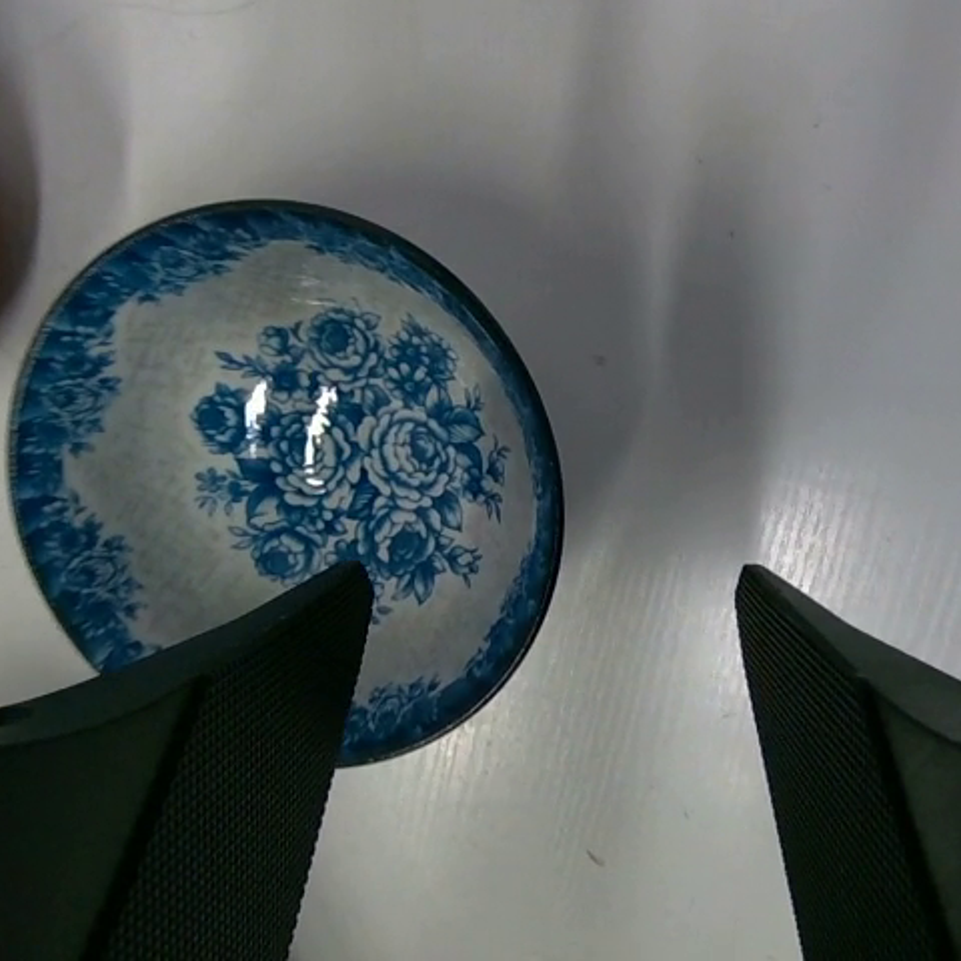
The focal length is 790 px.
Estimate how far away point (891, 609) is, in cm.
20.9
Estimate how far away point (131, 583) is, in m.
0.180
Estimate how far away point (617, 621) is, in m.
0.218
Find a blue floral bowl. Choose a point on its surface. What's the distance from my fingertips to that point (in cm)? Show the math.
Where the fingertips would meet: pixel (550, 578), depth ≈ 14.9 cm
Blue floral bowl: pixel (267, 395), depth ≈ 19.8 cm
Ahead = object depth - fingertip depth = 19.8 - 14.9 = 4.9 cm
Right of the fingertips ≈ -7.4 cm
Down from the fingertips ≈ -4.1 cm
Straight-line distance = √(ahead² + right² + down²) = √(4.9² + (-7.4)² + (-4.1)²) = 9.8 cm
